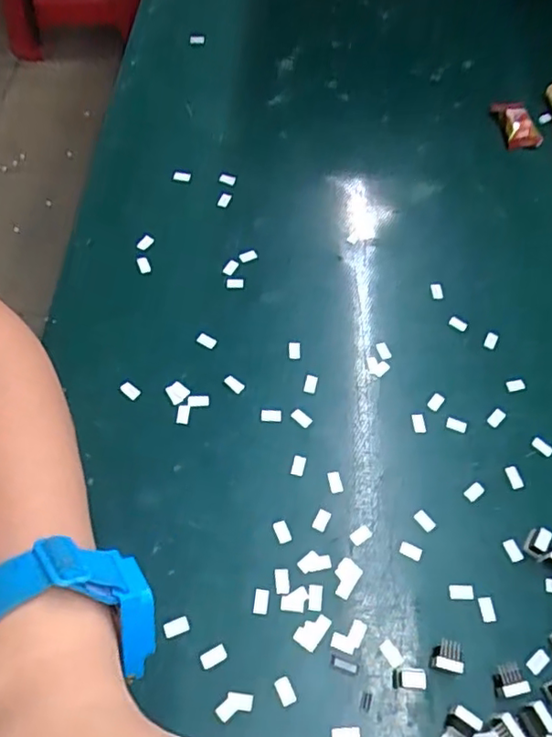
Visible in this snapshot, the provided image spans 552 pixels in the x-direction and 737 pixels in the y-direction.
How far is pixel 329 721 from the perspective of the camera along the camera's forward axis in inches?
10.77

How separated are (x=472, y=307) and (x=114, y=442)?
243mm

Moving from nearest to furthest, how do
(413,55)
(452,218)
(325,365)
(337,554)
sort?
(337,554)
(325,365)
(452,218)
(413,55)

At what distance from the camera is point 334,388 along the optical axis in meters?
0.36

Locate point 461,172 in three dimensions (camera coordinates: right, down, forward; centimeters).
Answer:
(14.4, -15.2, 47.0)

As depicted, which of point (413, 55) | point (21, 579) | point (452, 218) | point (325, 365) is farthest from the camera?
point (413, 55)

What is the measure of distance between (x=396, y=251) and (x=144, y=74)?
332 mm

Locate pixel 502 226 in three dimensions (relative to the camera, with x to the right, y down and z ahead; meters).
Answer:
(0.166, -0.104, 0.446)

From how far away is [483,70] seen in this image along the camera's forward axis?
0.59 meters

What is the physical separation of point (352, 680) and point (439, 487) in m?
0.11

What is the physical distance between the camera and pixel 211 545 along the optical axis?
30.9 centimetres

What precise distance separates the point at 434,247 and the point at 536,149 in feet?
0.50

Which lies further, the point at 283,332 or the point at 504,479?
the point at 283,332

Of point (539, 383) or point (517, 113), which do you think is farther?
point (517, 113)

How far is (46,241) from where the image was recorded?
50.95 inches

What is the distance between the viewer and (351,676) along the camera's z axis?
11.13 inches

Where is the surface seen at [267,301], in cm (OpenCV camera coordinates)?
(-0.6, -4.2, 38.5)

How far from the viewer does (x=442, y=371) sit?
14.64 inches

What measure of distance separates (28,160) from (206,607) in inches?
49.58

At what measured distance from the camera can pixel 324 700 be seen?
0.28 meters

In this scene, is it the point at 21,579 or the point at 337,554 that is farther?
the point at 337,554

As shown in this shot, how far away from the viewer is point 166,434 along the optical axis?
0.34 metres

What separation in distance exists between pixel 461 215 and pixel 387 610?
0.935 ft
